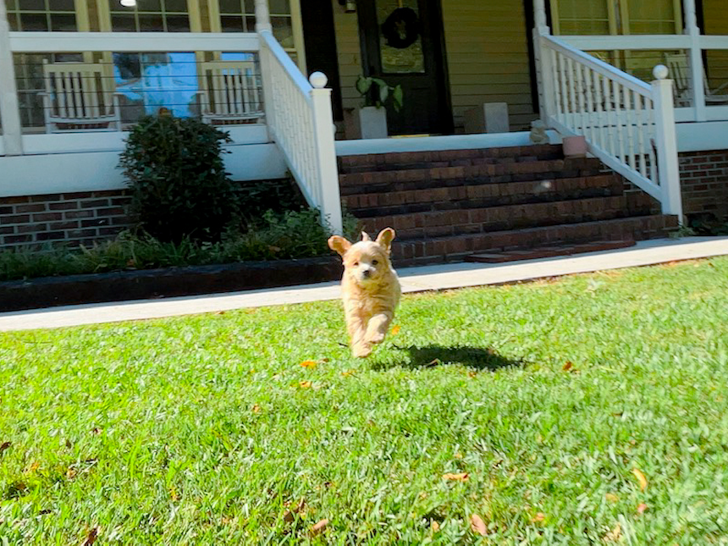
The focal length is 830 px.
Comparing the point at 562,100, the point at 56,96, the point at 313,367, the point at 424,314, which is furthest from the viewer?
the point at 562,100

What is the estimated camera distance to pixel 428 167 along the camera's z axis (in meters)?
8.92

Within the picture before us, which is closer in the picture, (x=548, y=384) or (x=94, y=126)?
(x=548, y=384)

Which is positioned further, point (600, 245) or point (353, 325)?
point (600, 245)

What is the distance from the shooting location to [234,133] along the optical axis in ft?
27.6

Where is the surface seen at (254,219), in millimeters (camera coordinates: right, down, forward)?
(-1004, -489, 7652)

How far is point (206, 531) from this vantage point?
6.30 feet

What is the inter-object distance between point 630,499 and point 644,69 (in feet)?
36.1

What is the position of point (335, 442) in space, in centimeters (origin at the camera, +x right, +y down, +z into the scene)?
(-8, 49, 240)

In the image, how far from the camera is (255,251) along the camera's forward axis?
262 inches

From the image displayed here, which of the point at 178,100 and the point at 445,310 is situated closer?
the point at 445,310

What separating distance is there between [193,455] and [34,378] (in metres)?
1.38

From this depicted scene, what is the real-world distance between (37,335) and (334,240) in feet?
6.52

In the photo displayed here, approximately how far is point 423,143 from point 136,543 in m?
7.95

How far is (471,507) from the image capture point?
6.41 feet

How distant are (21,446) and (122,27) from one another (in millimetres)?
8653

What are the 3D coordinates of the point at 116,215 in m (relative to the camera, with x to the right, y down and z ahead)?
(-2.33, -0.54, 7.85)

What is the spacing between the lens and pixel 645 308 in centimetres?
428

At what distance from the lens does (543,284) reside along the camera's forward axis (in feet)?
18.2

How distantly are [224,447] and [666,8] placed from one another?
12.7 metres

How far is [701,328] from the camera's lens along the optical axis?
3.66m

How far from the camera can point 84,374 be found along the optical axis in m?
3.46

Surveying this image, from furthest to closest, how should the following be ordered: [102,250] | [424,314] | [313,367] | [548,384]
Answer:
[102,250]
[424,314]
[313,367]
[548,384]
